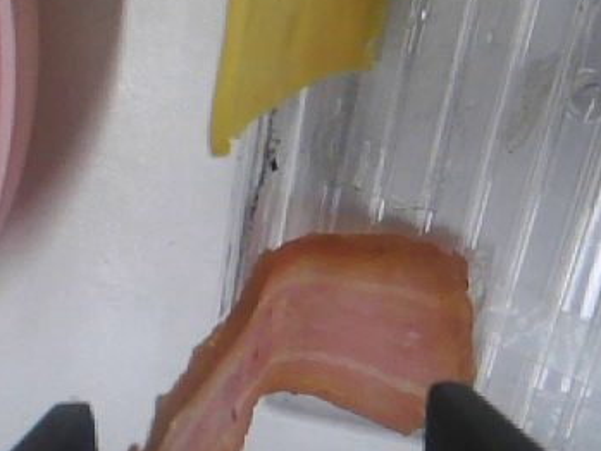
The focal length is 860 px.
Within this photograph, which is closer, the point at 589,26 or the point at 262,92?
the point at 262,92

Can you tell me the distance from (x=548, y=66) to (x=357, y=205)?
51 millimetres

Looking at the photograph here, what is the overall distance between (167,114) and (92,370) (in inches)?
2.92

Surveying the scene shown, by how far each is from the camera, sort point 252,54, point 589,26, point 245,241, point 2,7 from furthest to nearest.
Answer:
point 245,241 → point 589,26 → point 2,7 → point 252,54

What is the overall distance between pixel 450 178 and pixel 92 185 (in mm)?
86

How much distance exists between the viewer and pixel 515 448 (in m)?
0.099

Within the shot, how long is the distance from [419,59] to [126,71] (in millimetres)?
67

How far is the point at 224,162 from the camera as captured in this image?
204 millimetres

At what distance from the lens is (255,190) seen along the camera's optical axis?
0.674 feet

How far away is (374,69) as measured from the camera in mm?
193

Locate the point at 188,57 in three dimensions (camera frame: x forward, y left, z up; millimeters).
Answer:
(196, 26, 39)

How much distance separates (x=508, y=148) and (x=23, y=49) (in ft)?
0.351

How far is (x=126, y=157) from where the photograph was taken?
20.6 centimetres

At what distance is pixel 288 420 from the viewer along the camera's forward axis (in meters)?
0.226

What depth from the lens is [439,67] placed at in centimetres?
19.2

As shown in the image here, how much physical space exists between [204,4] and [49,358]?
0.103 m

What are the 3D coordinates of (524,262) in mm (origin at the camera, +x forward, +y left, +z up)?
(205, -52, -9)

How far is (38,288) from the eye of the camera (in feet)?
0.722

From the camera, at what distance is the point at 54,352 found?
0.226 metres

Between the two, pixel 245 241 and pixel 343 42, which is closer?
pixel 343 42

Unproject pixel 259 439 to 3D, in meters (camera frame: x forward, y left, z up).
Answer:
(0.229, 0.011, -0.057)

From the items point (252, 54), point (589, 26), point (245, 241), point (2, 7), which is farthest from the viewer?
point (245, 241)

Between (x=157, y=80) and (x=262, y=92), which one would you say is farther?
(x=157, y=80)
